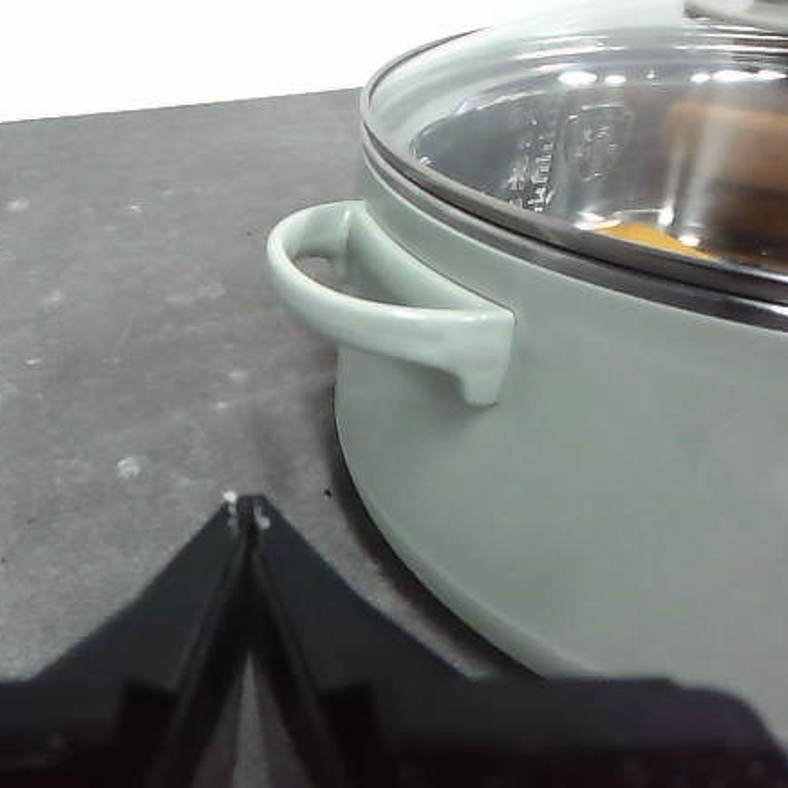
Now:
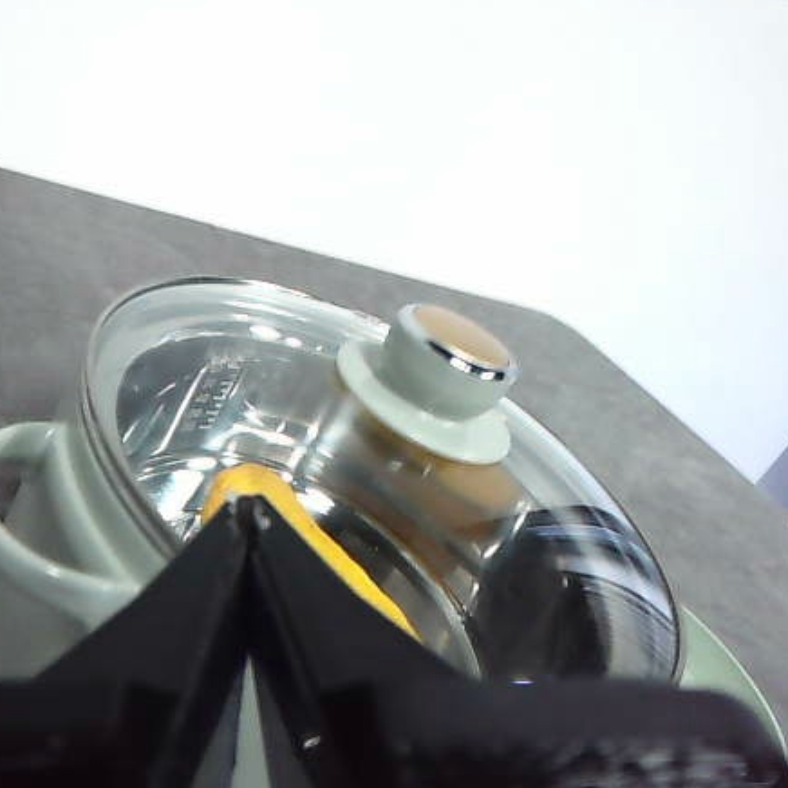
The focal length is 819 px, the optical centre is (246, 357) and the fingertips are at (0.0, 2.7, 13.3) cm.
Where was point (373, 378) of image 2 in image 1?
[756, 3]
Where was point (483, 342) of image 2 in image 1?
out of view
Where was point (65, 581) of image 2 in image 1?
[416, 321]
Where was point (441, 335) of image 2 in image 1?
out of view
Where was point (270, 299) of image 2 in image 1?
[565, 28]
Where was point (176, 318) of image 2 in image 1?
[465, 87]
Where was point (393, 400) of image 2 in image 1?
out of view
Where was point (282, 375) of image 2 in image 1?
[613, 127]
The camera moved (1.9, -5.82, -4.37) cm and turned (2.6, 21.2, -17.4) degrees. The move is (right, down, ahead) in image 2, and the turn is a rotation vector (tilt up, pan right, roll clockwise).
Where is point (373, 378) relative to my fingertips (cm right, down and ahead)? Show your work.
Same point in image 1: (756, 3)
Lens distortion: small
Without the rotation = (756, 3) rotated by (-2.6, -21.2, 17.4) degrees = (461, 194)
Parallax in y = 194 - 378 = -184 px
Pixels from centre = 194 - 357 = -163 px
Depth = (focal length * move down - pixels from centre * move ahead) / parallax = (819 * (-5.82) - (-163) * (-4.37)) / (-184) = (-4766.58 - 712.31) / (-184) = -5478.89 / (-184) = 29.8 cm
Right of the camera = (x - centre x) * depth / focal length = (373 - 246) * 29.8 / 819 = 4.6 cm
Down from the camera = (y - centre y) * depth / focal length = (378 - 357) * 29.8 / 819 = 0.8 cm
From the fingertips = (right, down, depth) - fingertips = (4.6, 0.8, 29.8) - (0.0, 2.7, 13.3) = (4.6, -1.9, 16.5) cm
Would the fingertips close on that exact spot? no
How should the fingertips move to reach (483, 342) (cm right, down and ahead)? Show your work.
Same point in image 1: out of view, so can't triangulate
Estimated depth ~ 29.0 cm
Right of the camera = (x - centre x) * depth / focal length = (483 - 246) * 29.0 / 819 = 8.4 cm
Down from the camera = (y - centre y) * depth / focal length = (342 - 357) * 29.0 / 819 = -0.5 cm
From the fingertips = (right, down, depth) - fingertips = (8.4, -0.5, 29.0) - (0.0, 2.7, 13.3) = (8.4, -3.2, 15.7) cm
Would the fingertips close on that exact spot? no
